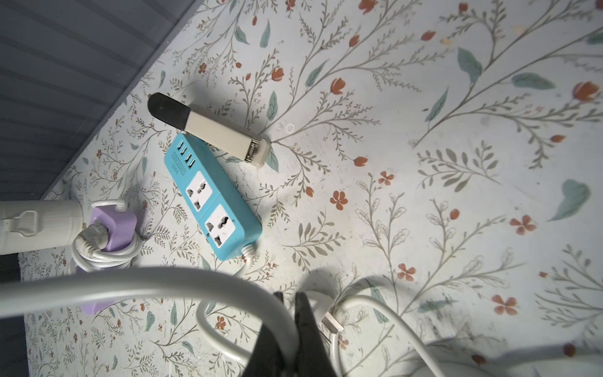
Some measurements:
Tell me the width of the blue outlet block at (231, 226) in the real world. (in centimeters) 6 cm
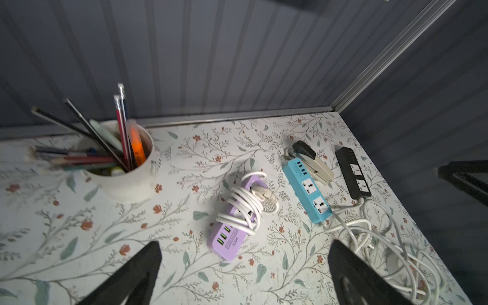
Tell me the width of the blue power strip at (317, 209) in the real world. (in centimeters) 6 cm
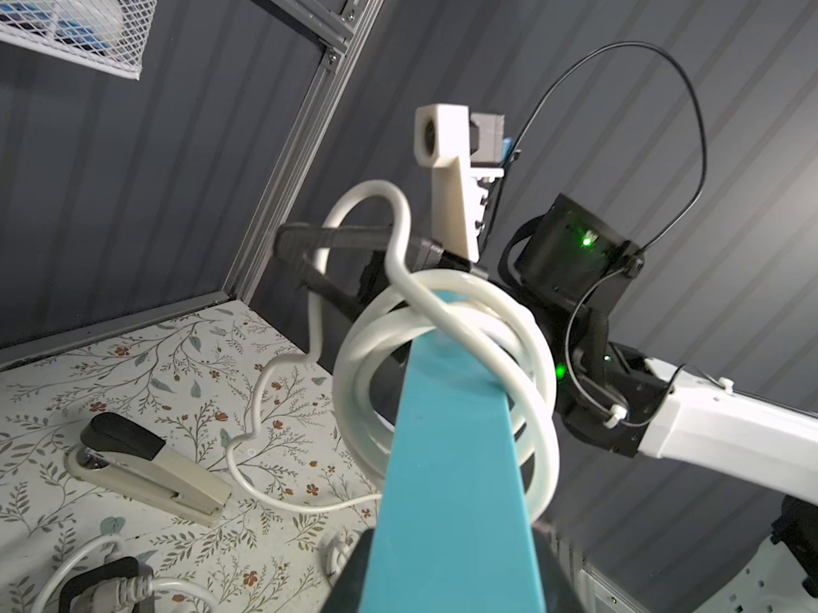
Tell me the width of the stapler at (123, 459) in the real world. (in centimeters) 6 cm
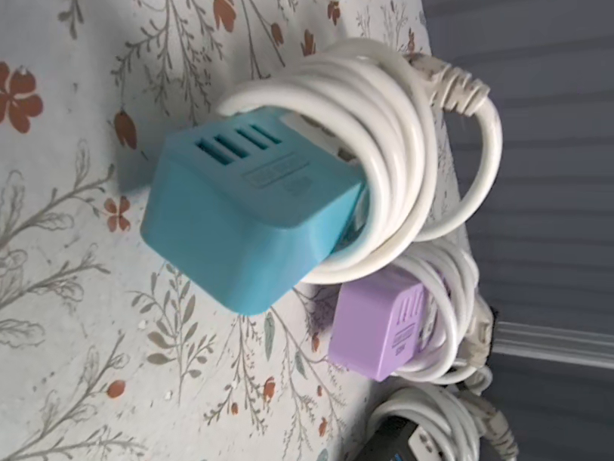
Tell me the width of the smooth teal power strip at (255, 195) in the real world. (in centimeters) 6 cm
